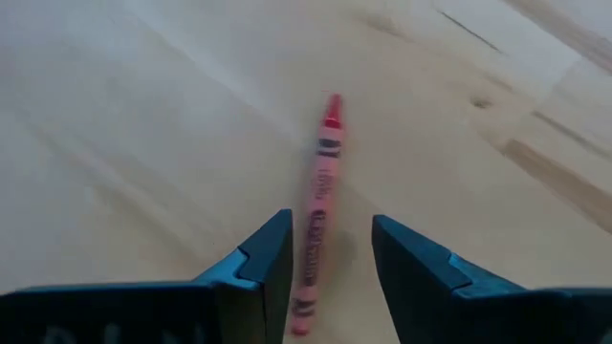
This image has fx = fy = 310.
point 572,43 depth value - 0.11 m
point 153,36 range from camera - 0.13 m
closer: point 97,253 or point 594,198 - Point 594,198
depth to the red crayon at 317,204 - 0.12 m
